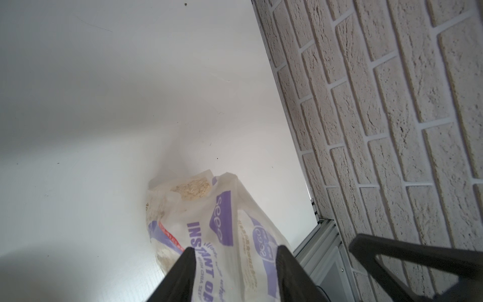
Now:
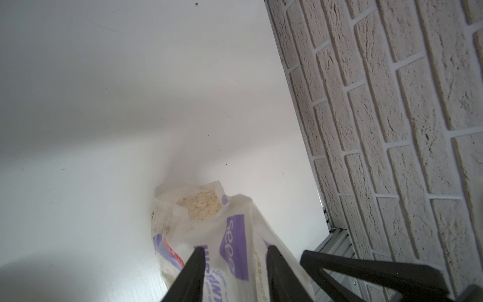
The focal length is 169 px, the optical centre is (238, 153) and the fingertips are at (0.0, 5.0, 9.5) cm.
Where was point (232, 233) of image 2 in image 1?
[220, 208]
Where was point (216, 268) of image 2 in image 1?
[207, 241]
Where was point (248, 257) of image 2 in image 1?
[233, 226]
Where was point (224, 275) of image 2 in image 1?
[214, 247]
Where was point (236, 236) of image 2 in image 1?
[224, 209]
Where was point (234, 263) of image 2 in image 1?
[221, 232]
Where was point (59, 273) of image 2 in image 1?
[56, 263]
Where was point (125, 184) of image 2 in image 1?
[119, 178]
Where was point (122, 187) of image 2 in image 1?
[116, 180]
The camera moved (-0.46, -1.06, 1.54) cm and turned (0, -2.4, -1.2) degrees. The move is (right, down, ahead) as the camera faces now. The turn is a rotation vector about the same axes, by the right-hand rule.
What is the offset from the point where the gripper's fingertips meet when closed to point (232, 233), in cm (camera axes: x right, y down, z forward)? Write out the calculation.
Same point in image 1: (220, 208)
Lens distortion: small
With the camera's turn undone = (220, 208) rotated by (0, 2.4, 1.2) degrees = (226, 207)
Parallax in y = 207 - 233 = -26 px
Pixels from centre = 207 - 153 = 54 px
Depth = (focal length · move down - pixels from centre · move ahead) / parallax = (169 · (-1.06) - 54 · 1.54) / (-26) = (-179.14 - 83.16) / (-26) = -262.3 / (-26) = 10.1 cm
Right of the camera ≈ -0.3 cm
Down from the camera ≈ 4.5 cm
Offset = (right, down, depth) - fingertips = (-0.3, 4.5, 10.1) - (0.0, 5.0, 9.5) = (-0.3, -0.5, 0.6) cm
Is that point where the fingertips would close? maybe
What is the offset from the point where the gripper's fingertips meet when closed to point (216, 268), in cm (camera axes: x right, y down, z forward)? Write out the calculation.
Same point in image 1: (207, 241)
Lens distortion: small
With the camera's turn undone = (207, 241) rotated by (0, 2.4, 1.2) degrees = (212, 240)
Parallax in y = 240 - 268 = -28 px
Pixels from centre = 240 - 153 = 87 px
Depth = (focal length · move down - pixels from centre · move ahead) / parallax = (169 · (-1.06) - 87 · 1.54) / (-28) = (-179.14 - 133.98) / (-28) = -313.12 / (-28) = 11.2 cm
Right of the camera ≈ -1.5 cm
Down from the camera ≈ 7.1 cm
Offset = (right, down, depth) - fingertips = (-1.5, 7.1, 11.2) - (0.0, 5.0, 9.5) = (-1.5, 2.1, 1.7) cm
Is that point where the fingertips would close? no
